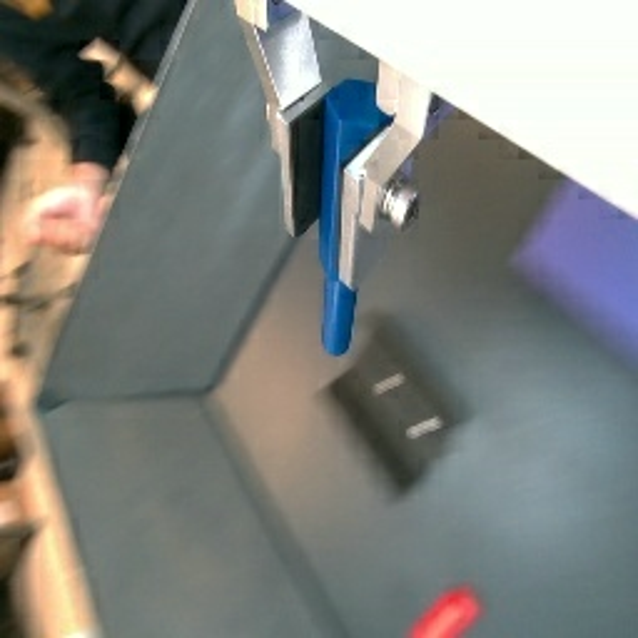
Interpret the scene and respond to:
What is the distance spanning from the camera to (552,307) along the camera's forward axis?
35.7 cm

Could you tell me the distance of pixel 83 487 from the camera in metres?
0.49

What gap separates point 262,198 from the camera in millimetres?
495

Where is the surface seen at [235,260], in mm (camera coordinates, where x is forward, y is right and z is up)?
(513, -101, 58)

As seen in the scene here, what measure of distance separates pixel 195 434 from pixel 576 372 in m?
0.45

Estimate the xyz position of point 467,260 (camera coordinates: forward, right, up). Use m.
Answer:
(0.400, 0.160, 0.045)

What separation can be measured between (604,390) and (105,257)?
1.830 ft

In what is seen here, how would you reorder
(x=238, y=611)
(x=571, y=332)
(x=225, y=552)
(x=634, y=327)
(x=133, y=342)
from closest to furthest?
1. (x=634, y=327)
2. (x=571, y=332)
3. (x=238, y=611)
4. (x=225, y=552)
5. (x=133, y=342)

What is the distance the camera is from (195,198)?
0.49 meters

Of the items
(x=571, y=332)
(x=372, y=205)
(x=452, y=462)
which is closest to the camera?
(x=372, y=205)

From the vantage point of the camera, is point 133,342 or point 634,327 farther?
point 133,342

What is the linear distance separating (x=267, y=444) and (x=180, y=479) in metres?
0.12

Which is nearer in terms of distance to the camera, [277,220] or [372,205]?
[372,205]

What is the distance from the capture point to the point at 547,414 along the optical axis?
1.150 feet

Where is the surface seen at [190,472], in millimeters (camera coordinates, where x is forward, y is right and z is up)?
(509, -159, -151)

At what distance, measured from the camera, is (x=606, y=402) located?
0.33 m

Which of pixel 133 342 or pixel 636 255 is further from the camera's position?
pixel 133 342

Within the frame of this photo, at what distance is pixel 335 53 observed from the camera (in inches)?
17.98

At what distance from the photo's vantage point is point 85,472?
0.50 m

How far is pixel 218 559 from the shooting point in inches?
18.02

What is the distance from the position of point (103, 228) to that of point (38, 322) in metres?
0.81

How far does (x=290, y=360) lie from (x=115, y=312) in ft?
0.80

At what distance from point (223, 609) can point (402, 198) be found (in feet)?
1.46
